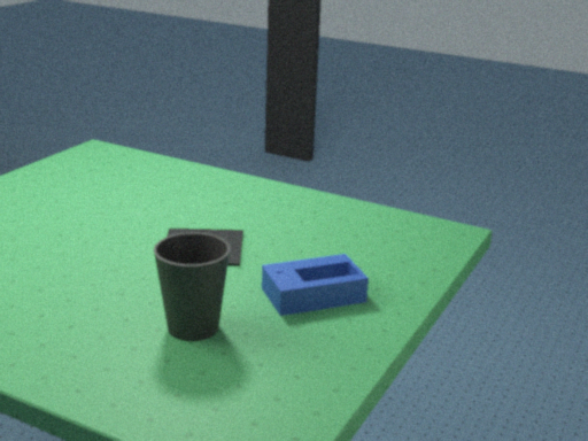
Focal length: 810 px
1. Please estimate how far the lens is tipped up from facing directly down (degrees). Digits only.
66
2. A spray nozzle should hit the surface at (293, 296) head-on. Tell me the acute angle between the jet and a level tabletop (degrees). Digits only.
0
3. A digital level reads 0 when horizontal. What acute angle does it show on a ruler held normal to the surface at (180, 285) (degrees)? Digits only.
7
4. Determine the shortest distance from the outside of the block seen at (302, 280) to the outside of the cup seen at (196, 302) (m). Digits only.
0.071
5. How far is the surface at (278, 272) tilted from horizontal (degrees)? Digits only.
0
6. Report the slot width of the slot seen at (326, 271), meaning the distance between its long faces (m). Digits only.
0.035
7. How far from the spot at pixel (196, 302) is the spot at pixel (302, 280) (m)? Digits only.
0.153
